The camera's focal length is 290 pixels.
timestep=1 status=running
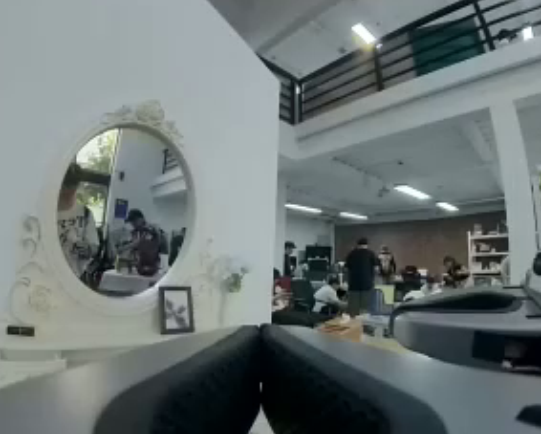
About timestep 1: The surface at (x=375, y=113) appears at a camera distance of 10 feet.
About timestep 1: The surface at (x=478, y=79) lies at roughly 7 feet from the camera.
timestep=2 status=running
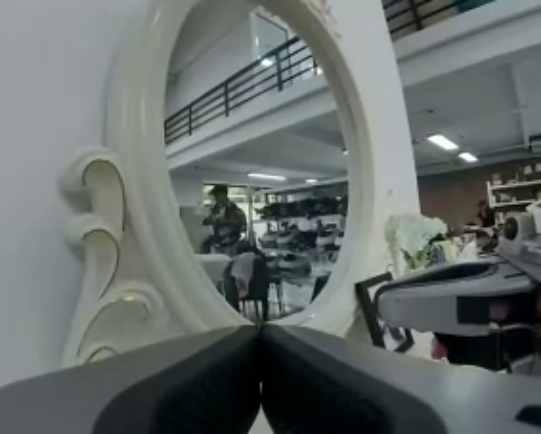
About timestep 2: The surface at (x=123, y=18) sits 1 foot from the camera.
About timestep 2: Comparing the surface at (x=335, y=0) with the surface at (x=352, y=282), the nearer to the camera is the surface at (x=352, y=282).
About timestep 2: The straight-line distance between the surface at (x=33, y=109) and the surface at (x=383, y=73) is 3 feet.
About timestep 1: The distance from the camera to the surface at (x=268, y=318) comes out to 4 feet.
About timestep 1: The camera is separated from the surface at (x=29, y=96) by 2 feet.
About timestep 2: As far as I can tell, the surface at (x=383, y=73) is 3 feet from the camera.
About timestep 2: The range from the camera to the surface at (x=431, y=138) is 15 feet.
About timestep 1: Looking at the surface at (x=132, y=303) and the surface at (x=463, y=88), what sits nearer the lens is the surface at (x=132, y=303).
